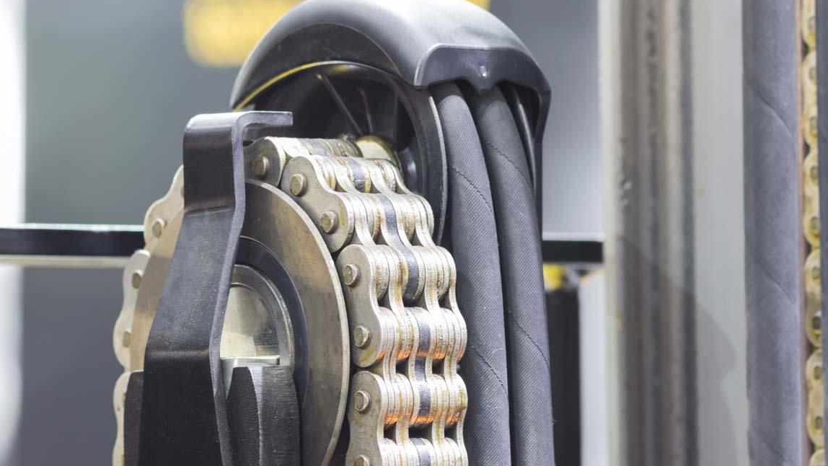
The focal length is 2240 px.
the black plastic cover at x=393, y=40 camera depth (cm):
80
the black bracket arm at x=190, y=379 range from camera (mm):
756
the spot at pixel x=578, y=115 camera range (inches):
44
